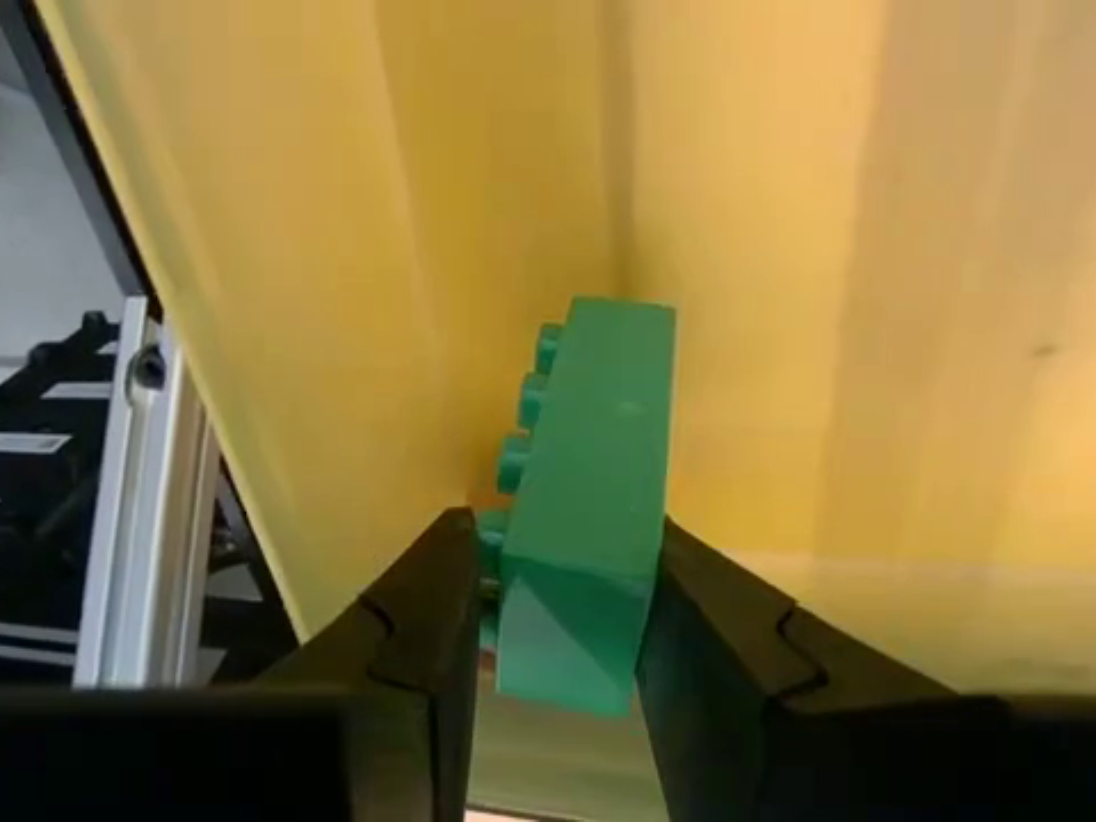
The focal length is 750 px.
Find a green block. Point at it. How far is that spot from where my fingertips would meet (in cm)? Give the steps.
Where the fingertips would meet: at (559, 542), depth ≈ 10.9 cm
Green block: at (583, 471), depth ≈ 9.9 cm
Ahead = object depth − fingertip depth = 9.9 − 10.9 = -1.0 cm
Right of the fingertips ≈ 0.2 cm
Down from the fingertips ≈ -1.1 cm
Straight-line distance = √(ahead² + right² + down²) = √((-1.0)² + 0.2² + (-1.1)²) = 1.5 cm
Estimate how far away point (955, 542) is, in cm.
16.4
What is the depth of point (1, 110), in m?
1.137
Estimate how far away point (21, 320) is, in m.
1.382
